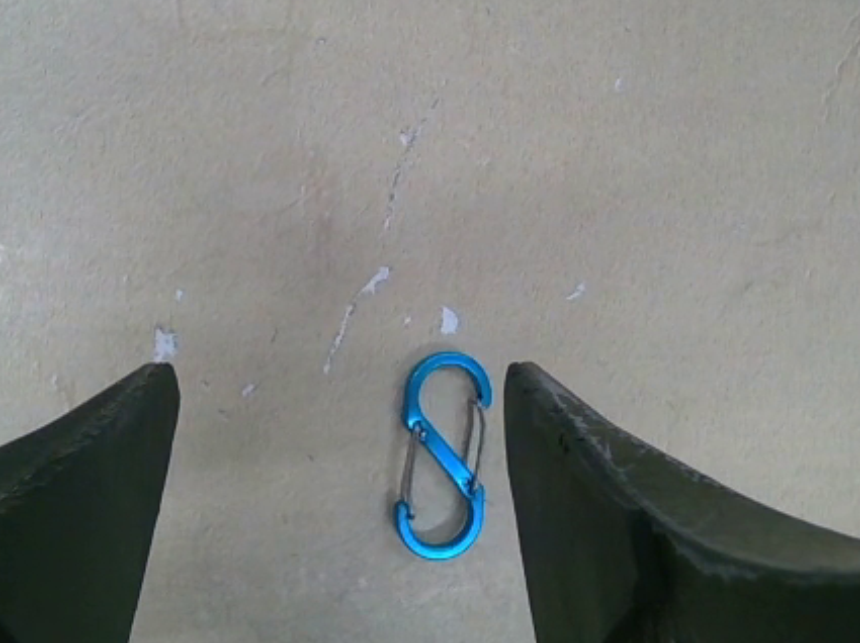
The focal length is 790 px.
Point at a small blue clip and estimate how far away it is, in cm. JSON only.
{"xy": [423, 433], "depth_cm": 19.7}
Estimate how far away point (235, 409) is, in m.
0.190
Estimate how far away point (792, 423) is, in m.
0.228
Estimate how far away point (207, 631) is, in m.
0.187
